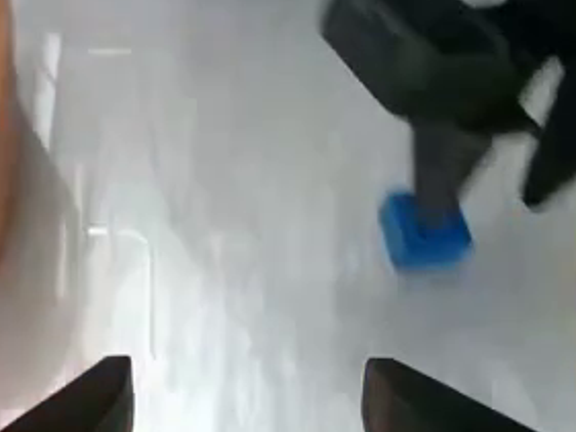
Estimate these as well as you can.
Where along the depth axis is the point at column 251, row 1, counting from the camera?
Answer: Roughly 15.8 in.
Length of the straight line joining the point at column 206, row 222 and the point at column 251, row 1?
Answer: It comes to 6.0 in.
Based on this photo, what's the distance between the point at column 253, row 21 and the point at column 269, row 275?
Answer: Approximately 6.4 in.
The point at column 206, row 222 is how far from the camera?
Answer: It's about 12.6 in away.
Need depth of the point at column 392, row 273 from the camera.
Answer: About 12.7 in.
So how much further back is the point at column 253, row 21 than the point at column 13, row 340, then?
Answer: It's 4.7 in deeper.
